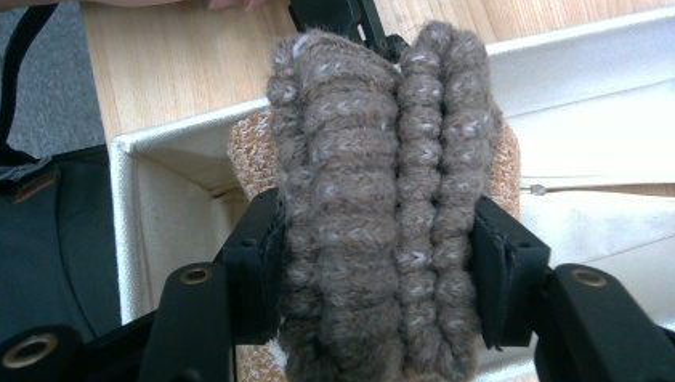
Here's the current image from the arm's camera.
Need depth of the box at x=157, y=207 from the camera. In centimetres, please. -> approximately 12.8 centimeters
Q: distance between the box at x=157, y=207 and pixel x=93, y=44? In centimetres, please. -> approximately 15.4 centimeters
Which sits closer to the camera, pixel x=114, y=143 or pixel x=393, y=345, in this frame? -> pixel x=393, y=345
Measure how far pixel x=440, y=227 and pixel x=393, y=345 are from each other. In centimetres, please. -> approximately 2.9 centimeters
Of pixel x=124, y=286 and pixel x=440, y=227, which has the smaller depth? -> pixel x=440, y=227
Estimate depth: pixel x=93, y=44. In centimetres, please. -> approximately 21.3 centimeters
